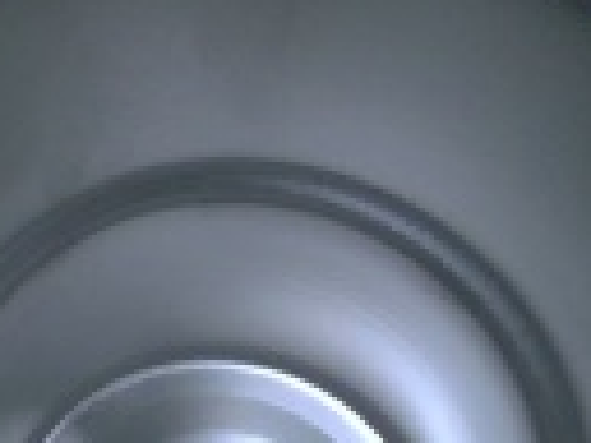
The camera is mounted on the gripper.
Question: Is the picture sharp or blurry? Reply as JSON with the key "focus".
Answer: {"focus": "blurry"}

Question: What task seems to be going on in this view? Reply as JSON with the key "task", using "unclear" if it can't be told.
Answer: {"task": "unclear"}

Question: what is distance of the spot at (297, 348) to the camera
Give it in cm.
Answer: roughly 11.9 cm

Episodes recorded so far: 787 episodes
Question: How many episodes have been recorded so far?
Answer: 787 episodes

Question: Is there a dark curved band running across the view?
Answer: Yes, a dark curved band arcs across the view.

